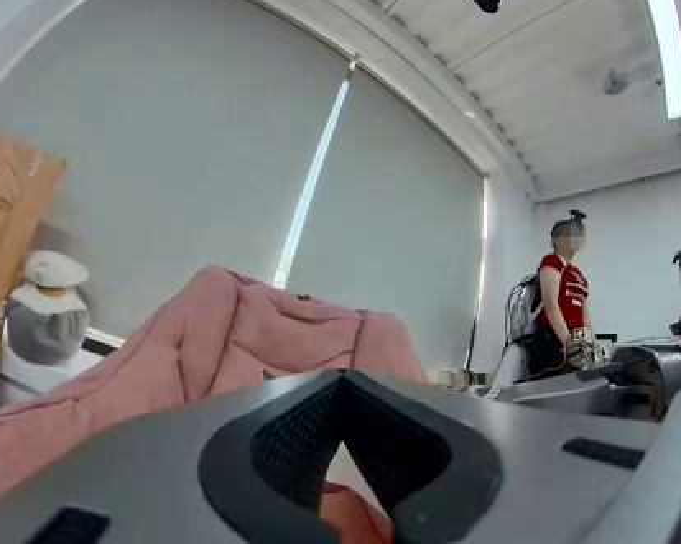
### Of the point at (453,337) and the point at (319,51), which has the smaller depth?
I'd say the point at (319,51).

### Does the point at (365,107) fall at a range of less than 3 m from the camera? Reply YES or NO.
YES

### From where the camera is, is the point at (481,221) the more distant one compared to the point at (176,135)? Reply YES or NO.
YES

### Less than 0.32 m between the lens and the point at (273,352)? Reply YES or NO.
NO

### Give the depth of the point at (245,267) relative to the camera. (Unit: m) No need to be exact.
Its depth is about 1.0 m.

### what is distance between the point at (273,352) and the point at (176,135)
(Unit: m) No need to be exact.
The distance is about 1.0 m.

